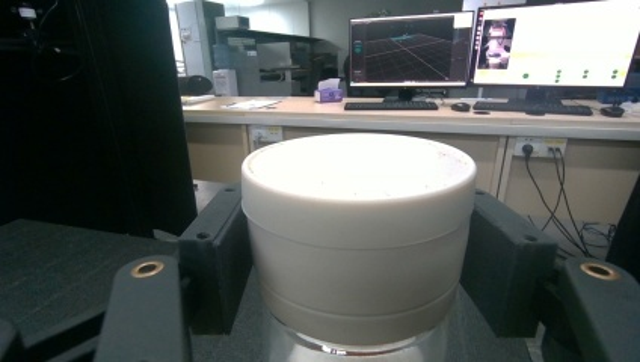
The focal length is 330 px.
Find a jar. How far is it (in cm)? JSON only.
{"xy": [360, 227], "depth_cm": 6.1}
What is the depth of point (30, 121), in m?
1.23
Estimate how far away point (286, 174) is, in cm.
7.3
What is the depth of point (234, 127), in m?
1.70
